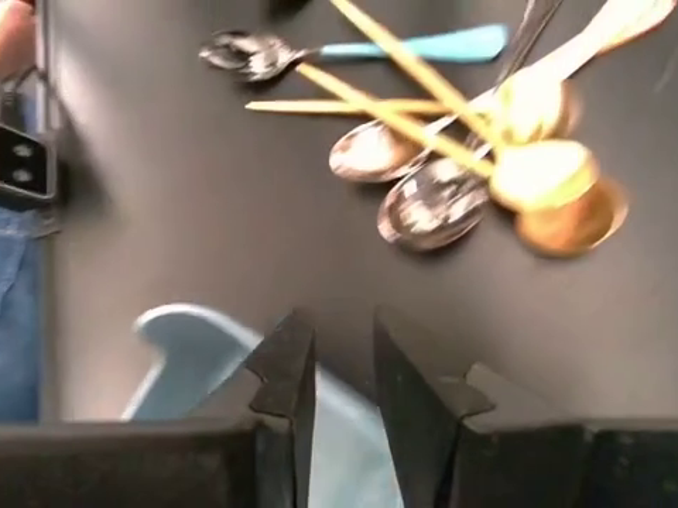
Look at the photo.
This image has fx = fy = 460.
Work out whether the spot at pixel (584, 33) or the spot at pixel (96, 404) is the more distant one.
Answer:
spot at pixel (96, 404)
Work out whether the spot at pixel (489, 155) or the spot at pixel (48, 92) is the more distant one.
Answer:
spot at pixel (48, 92)
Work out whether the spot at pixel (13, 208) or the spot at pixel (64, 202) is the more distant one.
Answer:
spot at pixel (64, 202)
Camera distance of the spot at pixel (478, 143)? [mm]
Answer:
245
